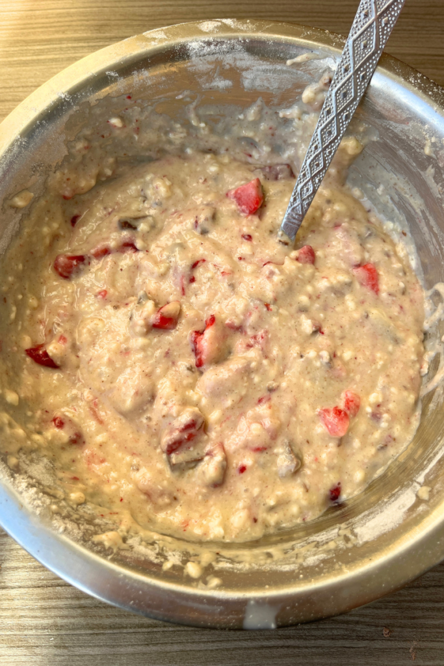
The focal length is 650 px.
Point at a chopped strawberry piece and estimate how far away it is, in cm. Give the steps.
Pixel: (201, 343)
Edge pixels: (196, 367), (210, 315)
Apparent span = √((210 − 196)² + (367 − 315)²) = 54 px
Physical span ≈ 2.5 cm
Depth = focal length × physical span / apparent span = 650 × 2.5 / 54 = 30.1 cm
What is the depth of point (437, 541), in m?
0.249
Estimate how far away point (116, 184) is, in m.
0.339
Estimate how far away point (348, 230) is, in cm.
33.3
